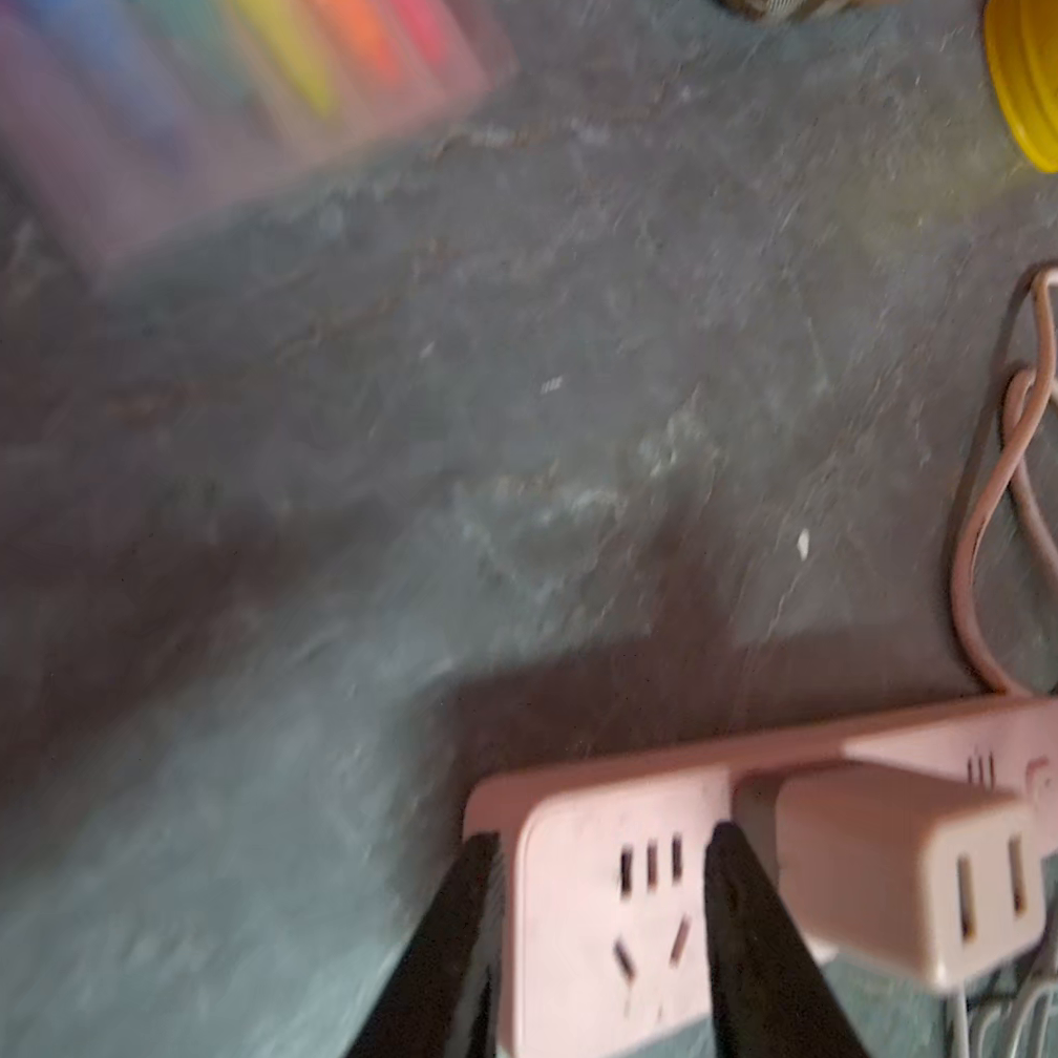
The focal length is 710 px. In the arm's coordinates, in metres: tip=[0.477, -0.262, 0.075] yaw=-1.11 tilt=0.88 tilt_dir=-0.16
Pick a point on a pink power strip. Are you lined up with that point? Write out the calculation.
Pink power strip: pixel (600, 826)
Where the gripper would land, going straight down: (430, 780)
Gap right in the picture ≈ 0.022 m
Gap up in the picture ≈ -0.005 m
Picture right, in the arm's axes = (cos(yaw), sin(yaw)) = (cos(-1.11), sin(-1.11)) = (0.445, -0.896)
Picture up, in the arm's axes = (-sin(yaw), cos(yaw)) = (0.896, 0.445)
Move = gap right × picture right + gap up × picture up = 0.022 × (0.445, -0.896) + (-0.005) × (0.896, 0.445) = (0.005, -0.022) m
Target = tip + move = (0.477, -0.262) + (0.005, -0.022) = (0.482, -0.284) m
Length of the move = √(0.005² + (-0.022)²) = 0.023 m
Lined up (within 0.02 m)? 0.023 ≥ 0.02, so no
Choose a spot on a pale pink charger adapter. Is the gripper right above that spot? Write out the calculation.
Pale pink charger adapter: pixel (901, 813)
Where the gripper would land, going straight down: (430, 780)
Gap right in the picture ≈ 0.060 m
Gap up in the picture ≈ -0.002 m
Picture right, in the arm's axes = (cos(yaw), sin(yaw)) = (cos(-1.11), sin(-1.11)) = (0.445, -0.896)
Picture up, in the arm's axes = (-sin(yaw), cos(yaw)) = (0.896, 0.445)
Move = gap right × picture right + gap up × picture up = 0.060 × (0.445, -0.896) + (-0.002) × (0.896, 0.445) = (0.025, -0.055) m
Target = tip + move = (0.477, -0.262) + (0.025, -0.055) = (0.502, -0.317) m
Length of the move = √(0.025² + (-0.055)²) = 0.060 m
Lined up (within 0.02 m)? 0.060 ≥ 0.02, so no
